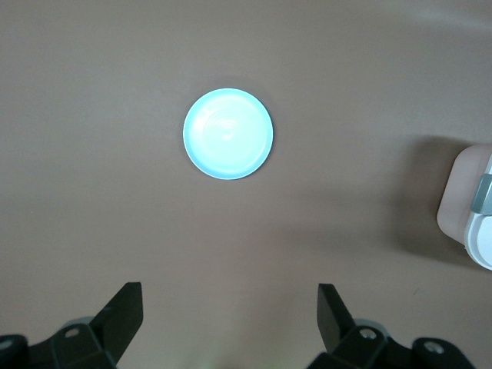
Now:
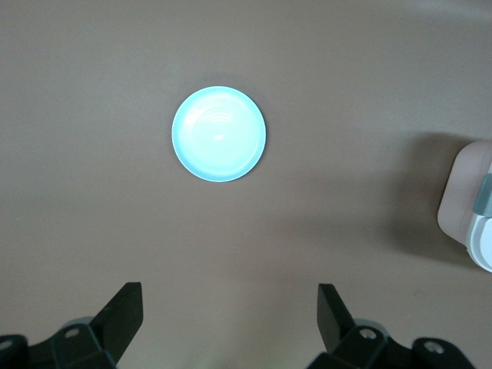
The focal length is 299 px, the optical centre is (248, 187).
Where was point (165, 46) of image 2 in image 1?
[179, 50]
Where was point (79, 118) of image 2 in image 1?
[95, 116]
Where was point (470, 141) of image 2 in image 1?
[469, 144]
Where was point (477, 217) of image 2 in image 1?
[474, 215]
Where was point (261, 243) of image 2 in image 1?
[266, 240]
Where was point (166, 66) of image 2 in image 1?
[179, 69]
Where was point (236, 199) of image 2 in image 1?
[243, 197]
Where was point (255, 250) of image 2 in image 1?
[260, 246]
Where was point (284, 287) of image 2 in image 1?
[288, 284]
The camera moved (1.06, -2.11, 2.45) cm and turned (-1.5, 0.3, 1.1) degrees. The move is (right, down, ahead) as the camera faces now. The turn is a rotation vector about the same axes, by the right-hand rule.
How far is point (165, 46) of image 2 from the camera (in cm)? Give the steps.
Match in image 1: (179, 50)
Lens distortion: small
With the camera's turn undone = (179, 50) rotated by (1.5, -0.3, -1.1) degrees = (174, 42)
Shift in x = 174 - 165 = 9 px, too small to triangulate
Depth by eye ≈ 57.8 cm
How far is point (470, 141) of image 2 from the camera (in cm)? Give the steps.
Match in image 1: (469, 144)
Lens distortion: small
With the camera's turn undone = (469, 144) rotated by (1.5, -0.3, -1.1) degrees = (467, 132)
Shift in y = 132 - 141 = -9 px, too small to triangulate
Depth by eye ≈ 58.2 cm
